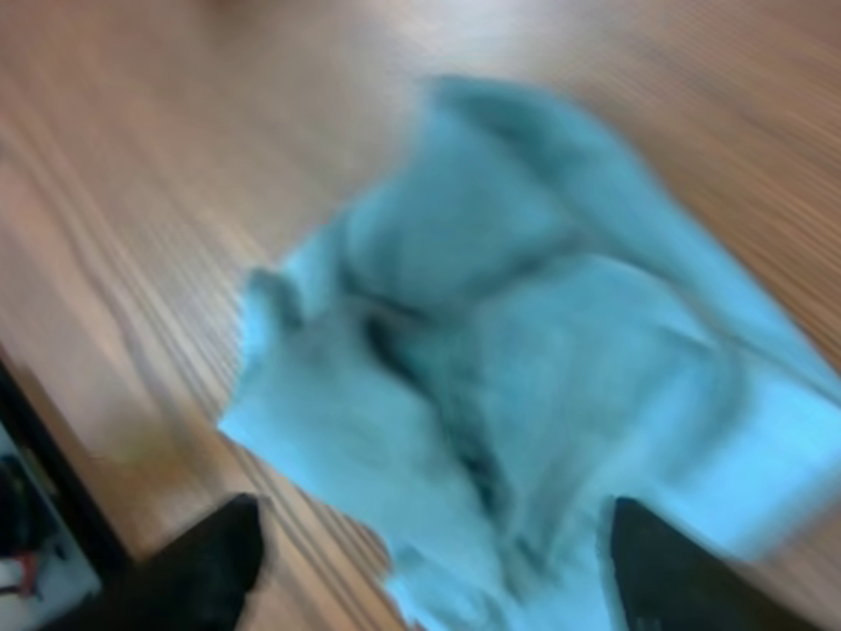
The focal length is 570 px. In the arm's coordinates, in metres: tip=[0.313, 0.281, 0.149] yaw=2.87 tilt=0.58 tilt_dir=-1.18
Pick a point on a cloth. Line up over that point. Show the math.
Cloth: at (524, 358)
Spot straight below the gripper: (572, 406)
Error right in the picture: about -0.019 m
Error up in the picture: about 0.019 m
Picture right, in the arm's axes = (cos(yaw), sin(yaw)) = (cos(2.87), sin(2.87)) = (-0.963, 0.268)
Picture up, in the arm's axes = (-sin(yaw), cos(yaw)) = (-0.268, -0.963)
Move = error right * picture right + error up * picture up = -0.019 * (-0.963, 0.268) + 0.019 * (-0.268, -0.963) = (0.013, -0.023) m
Goal = tip + move = (0.313, 0.281) + (0.013, -0.023) = (0.326, 0.258) m
Length of the move = sqrt(0.013^2 + (-0.023)^2) = 0.026 m
Already lined up (within 0.02 m)? 0.026 >= 0.02, so no
